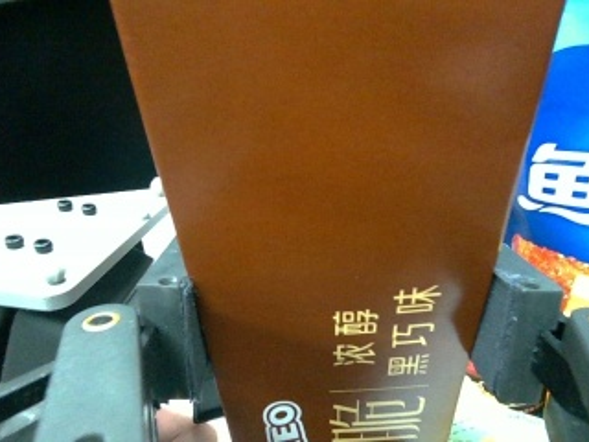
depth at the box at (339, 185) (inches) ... 2
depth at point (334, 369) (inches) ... 3
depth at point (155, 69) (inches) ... 2
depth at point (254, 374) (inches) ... 3
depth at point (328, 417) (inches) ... 3
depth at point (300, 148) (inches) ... 2
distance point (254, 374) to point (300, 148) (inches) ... 2
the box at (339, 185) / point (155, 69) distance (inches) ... 1
